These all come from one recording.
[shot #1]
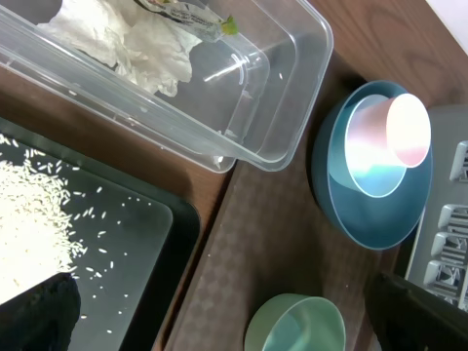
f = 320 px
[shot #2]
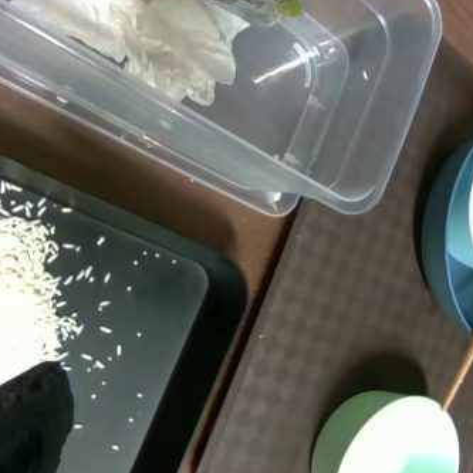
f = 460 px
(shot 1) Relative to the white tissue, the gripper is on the right.
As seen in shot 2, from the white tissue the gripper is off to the right.
